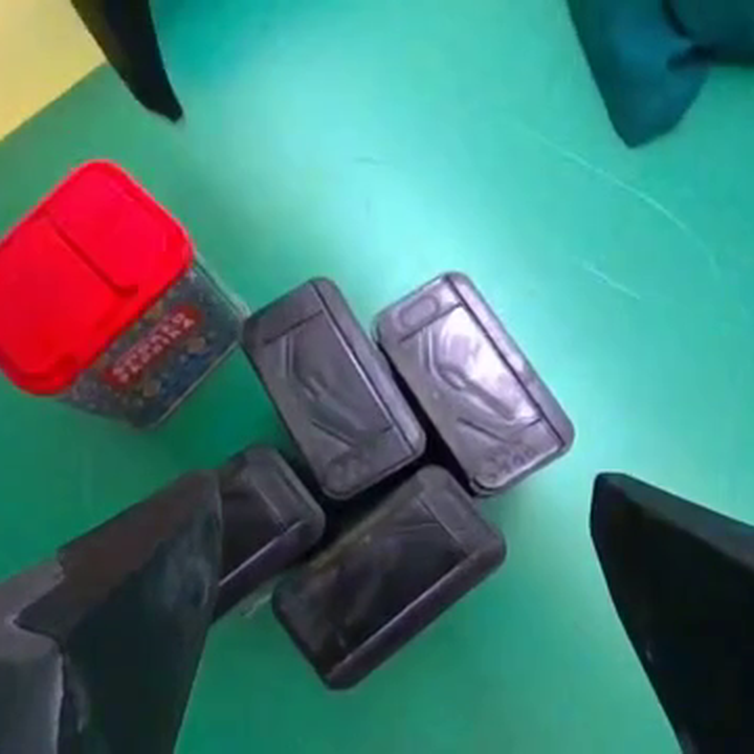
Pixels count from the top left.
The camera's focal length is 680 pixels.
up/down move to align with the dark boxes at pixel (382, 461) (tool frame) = 26 mm down
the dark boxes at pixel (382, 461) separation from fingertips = 68 mm
